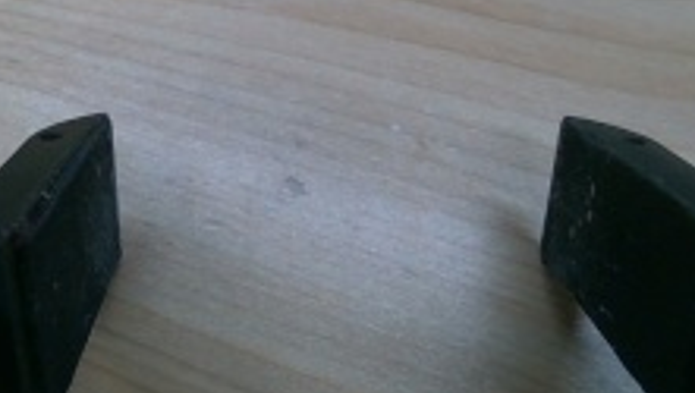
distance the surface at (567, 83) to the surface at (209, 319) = 7 cm
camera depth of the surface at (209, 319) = 10 cm
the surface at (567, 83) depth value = 12 cm
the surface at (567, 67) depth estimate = 13 cm
